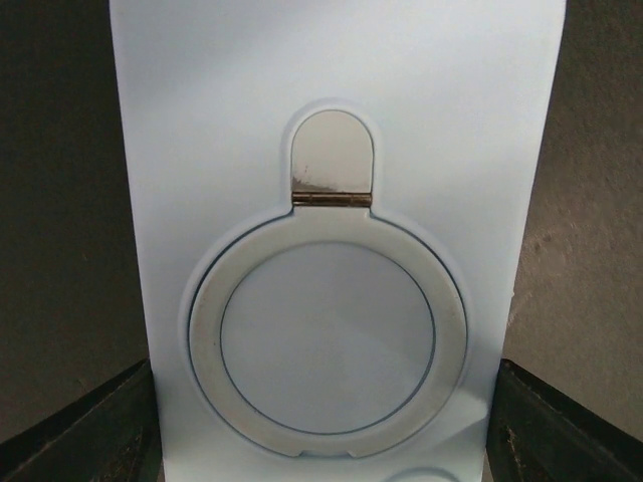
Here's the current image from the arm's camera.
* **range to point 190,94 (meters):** 0.072
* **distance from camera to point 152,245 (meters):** 0.080
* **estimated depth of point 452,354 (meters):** 0.085
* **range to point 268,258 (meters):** 0.080
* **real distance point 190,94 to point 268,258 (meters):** 0.034
